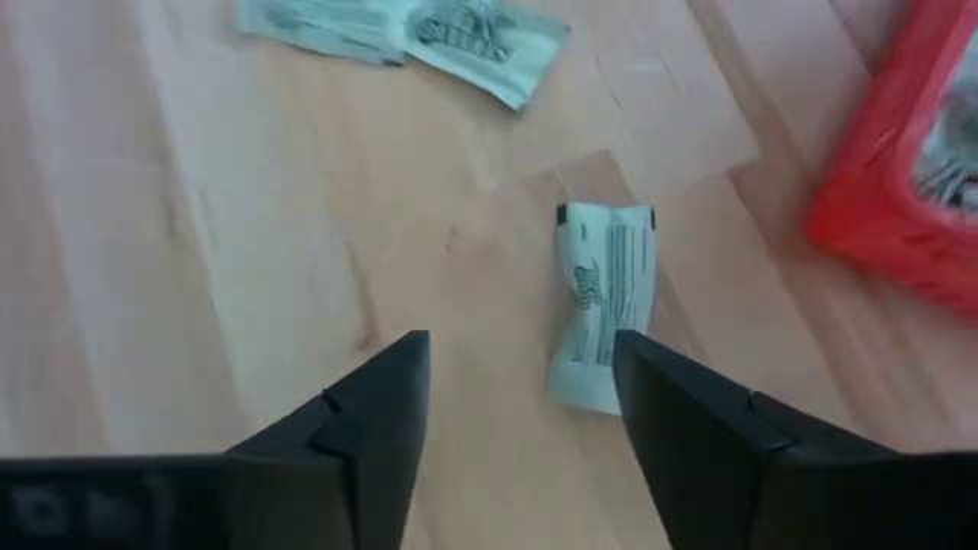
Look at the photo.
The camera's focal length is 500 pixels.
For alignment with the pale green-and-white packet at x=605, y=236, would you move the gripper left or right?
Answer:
The pale green-and-white packet at x=605, y=236? right.
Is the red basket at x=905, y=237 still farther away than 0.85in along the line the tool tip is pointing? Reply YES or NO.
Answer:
NO.
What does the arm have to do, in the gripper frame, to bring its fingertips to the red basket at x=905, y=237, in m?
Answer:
It's 0.082m to the right, 0.025m up and 0.010m forward.
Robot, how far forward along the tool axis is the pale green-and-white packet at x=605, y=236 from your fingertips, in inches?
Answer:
Roughly 1.9in.
